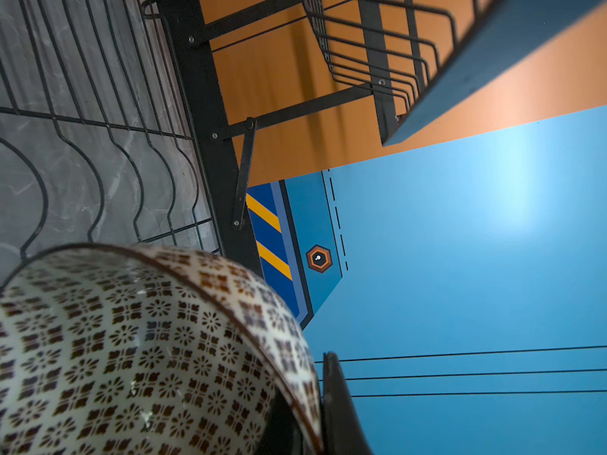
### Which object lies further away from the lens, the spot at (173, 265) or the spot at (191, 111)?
The spot at (191, 111).

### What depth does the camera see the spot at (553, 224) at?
337 millimeters.

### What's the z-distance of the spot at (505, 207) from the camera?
348 millimeters.

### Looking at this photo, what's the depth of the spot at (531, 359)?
384 millimeters.

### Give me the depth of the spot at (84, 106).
212 millimeters.

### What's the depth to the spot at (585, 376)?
370 millimeters.

